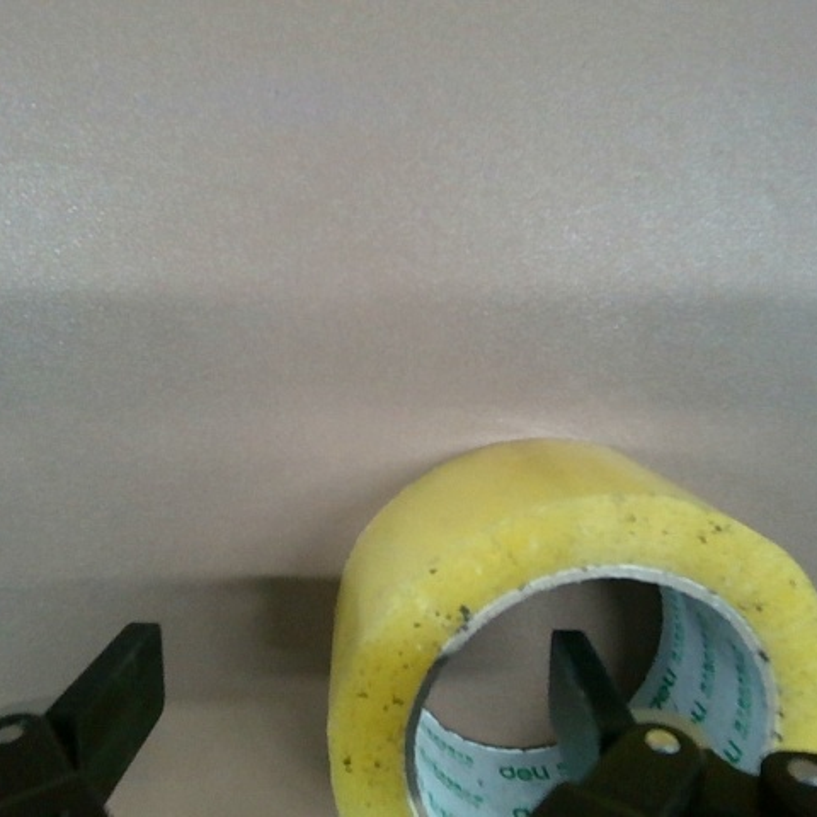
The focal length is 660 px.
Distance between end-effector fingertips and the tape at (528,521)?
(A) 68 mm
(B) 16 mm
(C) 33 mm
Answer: A
